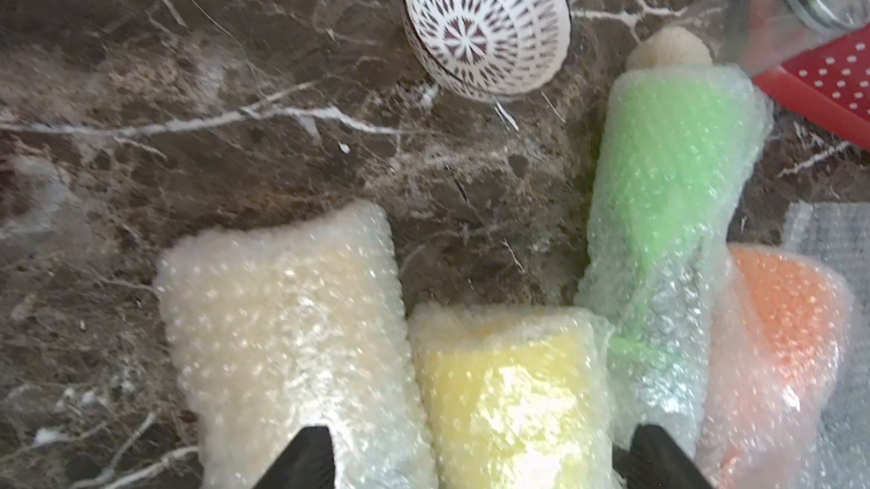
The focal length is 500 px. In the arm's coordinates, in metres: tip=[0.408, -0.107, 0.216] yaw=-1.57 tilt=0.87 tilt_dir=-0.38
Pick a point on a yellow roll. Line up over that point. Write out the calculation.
Yellow roll: at (506, 421)
Spot straight below the gripper: (360, 399)
Error right in the picture ≈ 0.062 m
Error up in the picture ≈ -0.010 m
Picture right, in the arm's axes = (cos(yaw), sin(yaw)) = (cos(-1.57), sin(-1.57)) = (0.001, -1.000)
Picture up, in the arm's axes = (-sin(yaw), cos(yaw)) = (1.000, 0.001)
Move = error right * picture right + error up * picture up = 0.062 * (0.001, -1.000) + (-0.010) * (1.000, 0.001) = (-0.010, -0.062) m
New position = tip + move = (0.408, -0.107) + (-0.010, -0.062) = (0.398, -0.169) m
Length of the move = sqrt((-0.010)^2 + (-0.062)^2) = 0.063 m
Lined up before moving (within 0.02 m)? 0.063 >= 0.02, so no
